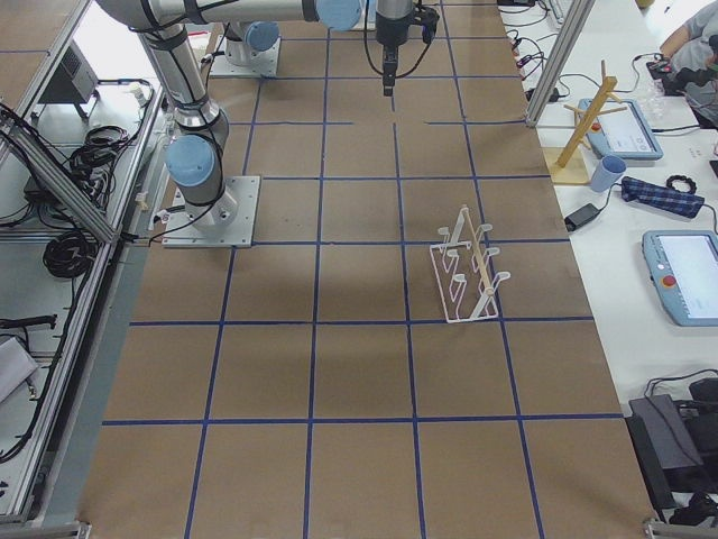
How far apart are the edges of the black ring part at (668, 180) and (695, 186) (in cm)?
8.6
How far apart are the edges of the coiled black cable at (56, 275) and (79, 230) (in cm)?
22.5
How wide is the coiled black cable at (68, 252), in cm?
22.7
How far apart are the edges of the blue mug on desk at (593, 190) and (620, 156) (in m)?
0.125
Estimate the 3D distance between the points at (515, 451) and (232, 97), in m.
1.400
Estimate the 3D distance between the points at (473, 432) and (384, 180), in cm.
75.9
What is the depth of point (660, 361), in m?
1.084
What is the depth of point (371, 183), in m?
1.283
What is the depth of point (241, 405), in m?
0.962
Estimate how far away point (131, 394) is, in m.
0.976
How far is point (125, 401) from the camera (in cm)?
96.7
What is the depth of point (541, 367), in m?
1.000
